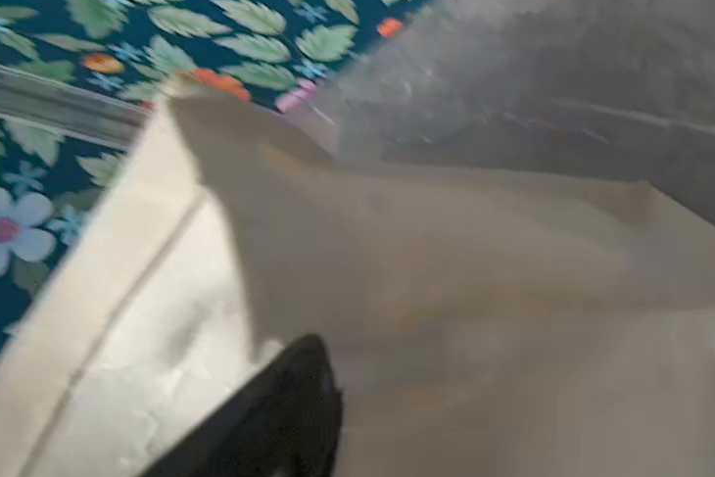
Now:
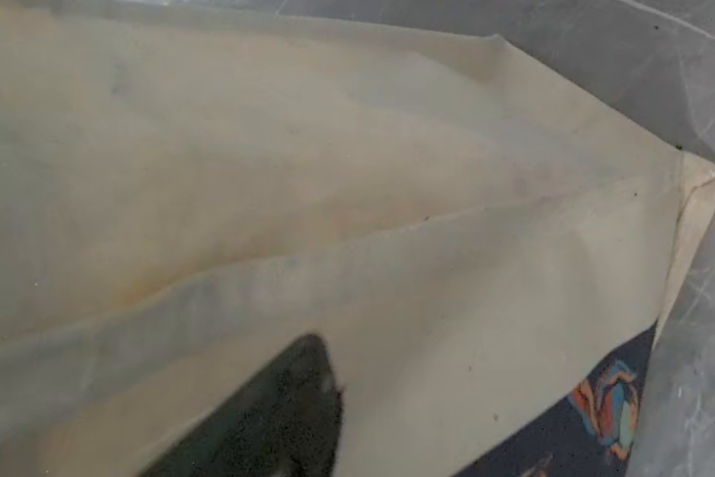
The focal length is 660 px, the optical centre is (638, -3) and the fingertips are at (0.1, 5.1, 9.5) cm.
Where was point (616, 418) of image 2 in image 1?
out of view
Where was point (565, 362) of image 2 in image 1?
[700, 471]
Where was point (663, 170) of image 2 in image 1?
out of view
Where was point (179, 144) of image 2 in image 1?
[415, 243]
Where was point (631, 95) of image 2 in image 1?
out of view
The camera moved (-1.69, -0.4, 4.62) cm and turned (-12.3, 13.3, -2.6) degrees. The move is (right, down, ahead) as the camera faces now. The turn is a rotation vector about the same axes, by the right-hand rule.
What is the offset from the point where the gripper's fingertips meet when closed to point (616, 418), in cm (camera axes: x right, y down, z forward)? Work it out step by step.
In image 1: out of view, so can't triangulate
Estimated depth ≈ 23.0 cm
Right of the camera ≈ -0.8 cm
Down from the camera ≈ 13.8 cm
Offset = (right, down, depth) - fingertips = (-0.8, 13.8, 23.0) - (0.1, 5.1, 9.5) = (-0.9, 8.7, 13.5) cm
Would closing now pinch that exact spot? no
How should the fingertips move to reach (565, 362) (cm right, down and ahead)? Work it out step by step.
In image 1: (700, 471)
Lens distortion: small, but non-square pixels can throw off triangulation
Estimated depth ≈ 20.6 cm
Right of the camera ≈ -2.3 cm
Down from the camera ≈ 10.7 cm
Offset = (right, down, depth) - fingertips = (-2.3, 10.7, 20.6) - (0.1, 5.1, 9.5) = (-2.4, 5.6, 11.1) cm
Would closing now pinch that exact spot? no
